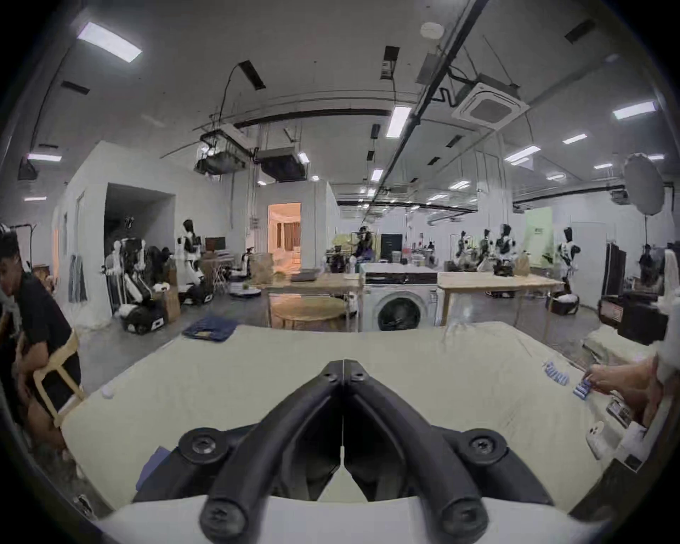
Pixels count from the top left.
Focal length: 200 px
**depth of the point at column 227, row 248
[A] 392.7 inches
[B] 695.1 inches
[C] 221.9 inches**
C

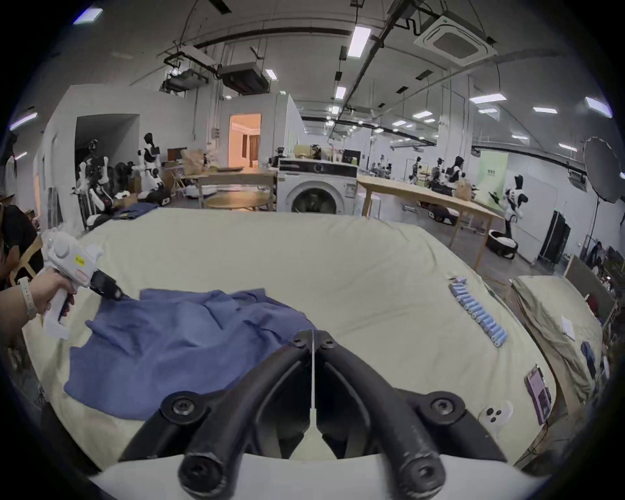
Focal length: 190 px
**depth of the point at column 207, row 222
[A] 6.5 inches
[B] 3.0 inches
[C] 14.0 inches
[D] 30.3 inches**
D

